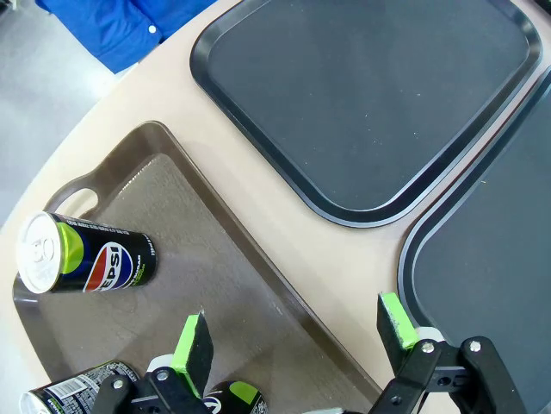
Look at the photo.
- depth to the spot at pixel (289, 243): 24.5 cm
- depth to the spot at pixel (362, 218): 23.4 cm
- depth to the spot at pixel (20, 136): 117.4 cm
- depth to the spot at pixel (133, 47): 40.8 cm
